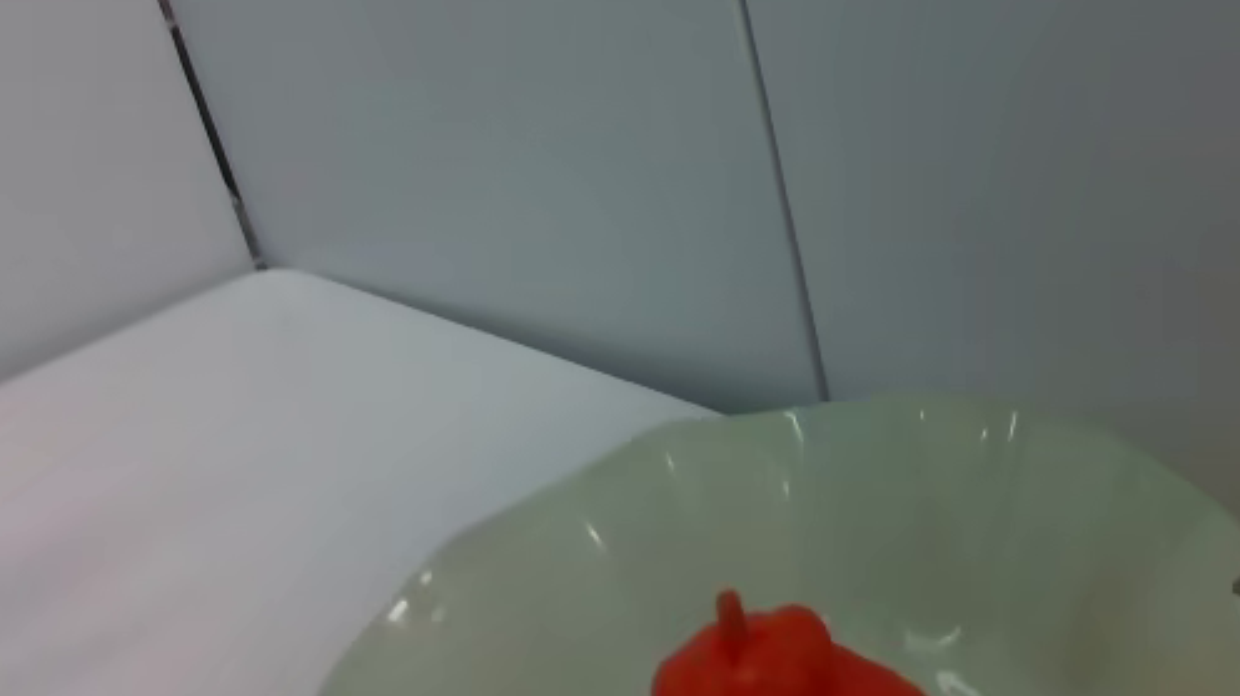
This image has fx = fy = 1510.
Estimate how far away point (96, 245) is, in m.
0.75
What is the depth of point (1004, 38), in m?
0.42
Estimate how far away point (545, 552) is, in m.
0.43
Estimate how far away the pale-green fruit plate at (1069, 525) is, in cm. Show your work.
True span ≈ 21.5 cm
Opposite edges: (395, 598), (1231, 598)
Apparent span = 1231 - 395 = 836 px
Distance from the camera = focal length × true span / apparent span = 1510 × 21.5 / 836 = 38.8 cm
